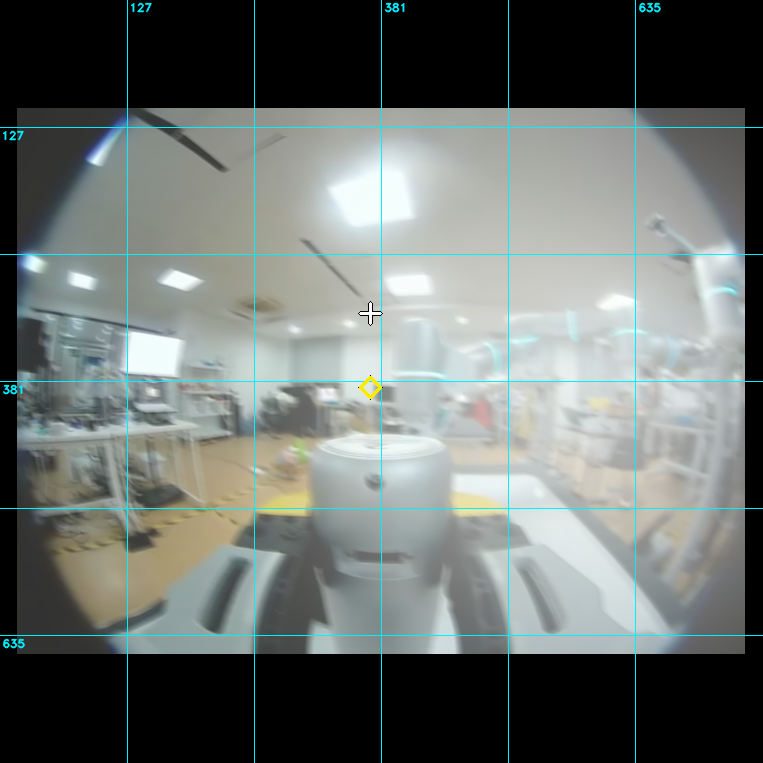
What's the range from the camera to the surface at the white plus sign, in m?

4.34 metres

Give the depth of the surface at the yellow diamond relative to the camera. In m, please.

5.53 metres

